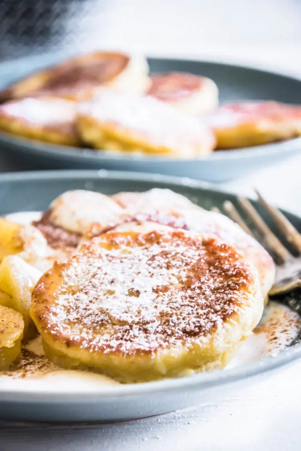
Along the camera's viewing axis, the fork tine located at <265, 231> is 38.0cm out.
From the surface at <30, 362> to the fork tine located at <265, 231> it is 13.4cm.
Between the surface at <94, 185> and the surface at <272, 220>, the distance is 8.9cm.
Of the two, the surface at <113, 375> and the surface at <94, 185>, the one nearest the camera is the surface at <113, 375>.
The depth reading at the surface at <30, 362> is 29.3cm.
